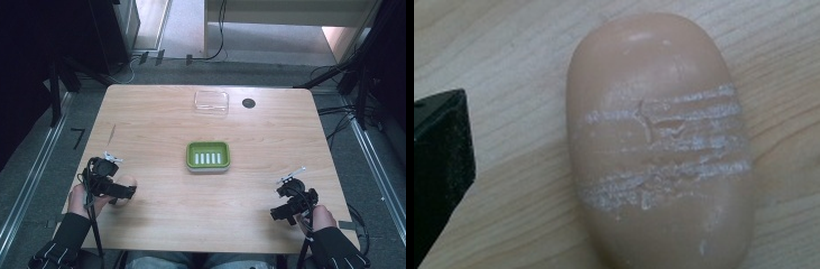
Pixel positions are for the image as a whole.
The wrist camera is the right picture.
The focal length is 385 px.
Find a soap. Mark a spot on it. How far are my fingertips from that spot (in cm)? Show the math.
Where the fingertips would meet: at (656, 103), depth ≈ 11.2 cm
Soap: at (658, 167), depth ≈ 11.5 cm
Ahead = object depth - fingertip depth = 11.5 - 11.2 = 0.3 cm
Right of the fingertips ≈ 0.1 cm
Down from the fingertips ≈ 1.9 cm
Distance = √(ahead² + right² + down²) = √(0.3² + 0.1² + 1.9²) = 1.9 cm
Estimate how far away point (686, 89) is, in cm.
11.9
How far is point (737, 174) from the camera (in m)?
0.116
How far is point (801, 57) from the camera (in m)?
0.144
